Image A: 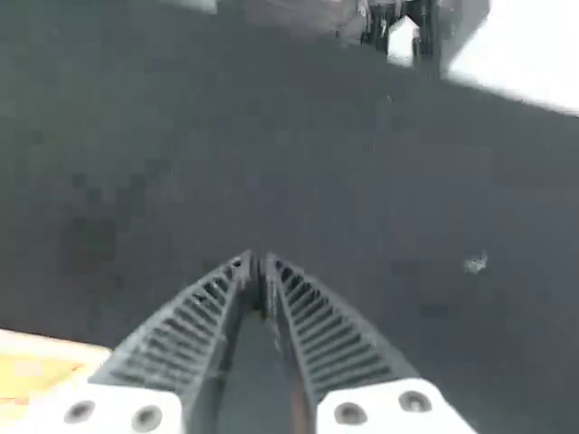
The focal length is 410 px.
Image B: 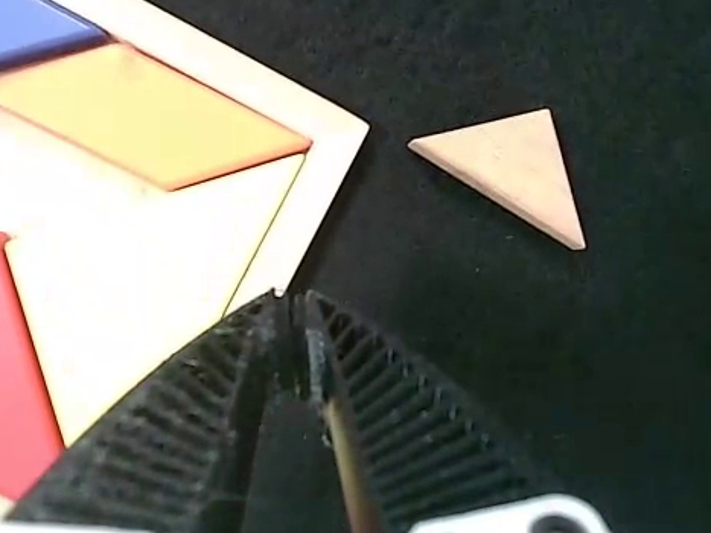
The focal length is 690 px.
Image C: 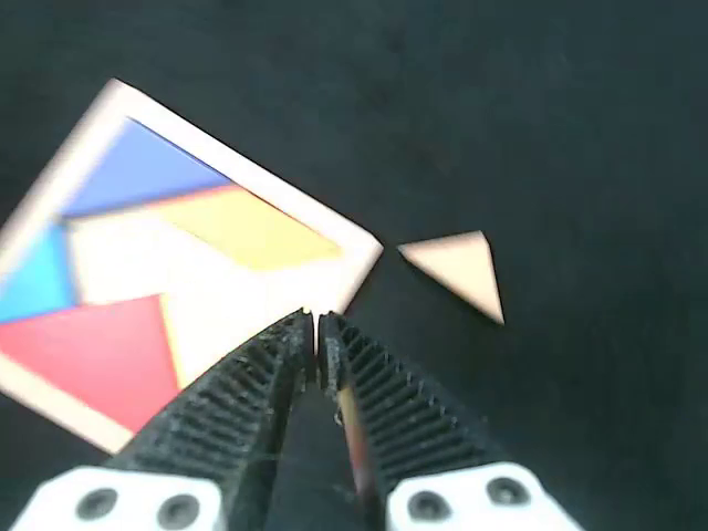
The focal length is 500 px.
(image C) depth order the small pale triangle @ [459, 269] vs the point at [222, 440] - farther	small pale triangle @ [459, 269]
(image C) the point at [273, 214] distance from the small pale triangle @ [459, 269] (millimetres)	79
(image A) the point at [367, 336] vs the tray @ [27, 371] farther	tray @ [27, 371]
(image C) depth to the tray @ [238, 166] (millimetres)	199
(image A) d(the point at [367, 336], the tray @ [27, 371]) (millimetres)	247
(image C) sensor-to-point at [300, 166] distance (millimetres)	207
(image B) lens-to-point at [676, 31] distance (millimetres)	177
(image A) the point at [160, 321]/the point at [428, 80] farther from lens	point at [428, 80]
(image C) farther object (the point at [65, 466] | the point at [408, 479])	point at [65, 466]
